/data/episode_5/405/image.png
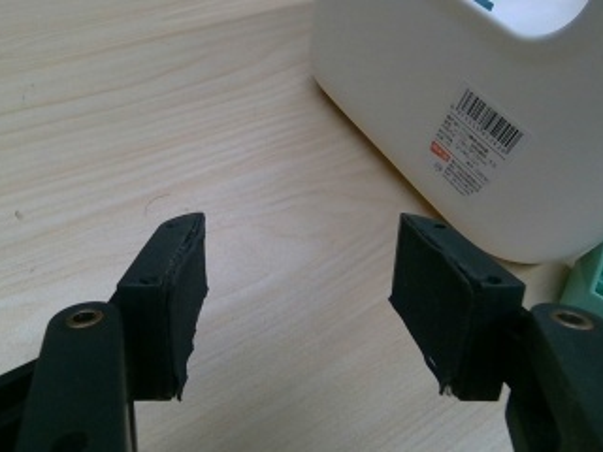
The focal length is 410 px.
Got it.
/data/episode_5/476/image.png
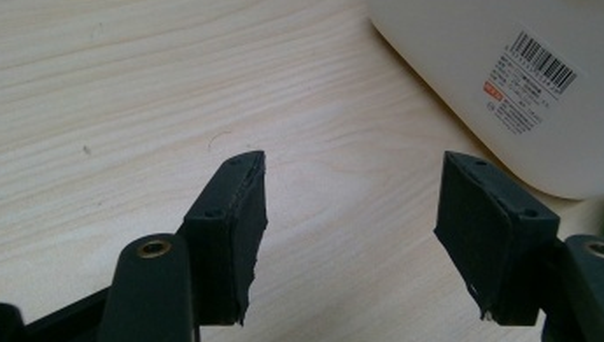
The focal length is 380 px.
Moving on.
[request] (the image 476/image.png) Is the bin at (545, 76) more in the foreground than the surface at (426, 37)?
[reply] yep
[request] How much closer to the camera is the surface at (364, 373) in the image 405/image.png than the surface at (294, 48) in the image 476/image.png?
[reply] 6.5 cm
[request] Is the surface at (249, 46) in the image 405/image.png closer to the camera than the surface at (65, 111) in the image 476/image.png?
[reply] nope
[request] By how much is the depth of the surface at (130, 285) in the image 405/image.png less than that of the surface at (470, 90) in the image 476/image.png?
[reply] 9.1 cm
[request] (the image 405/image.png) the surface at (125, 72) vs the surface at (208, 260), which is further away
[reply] the surface at (125, 72)
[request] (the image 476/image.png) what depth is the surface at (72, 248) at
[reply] 14.8 cm
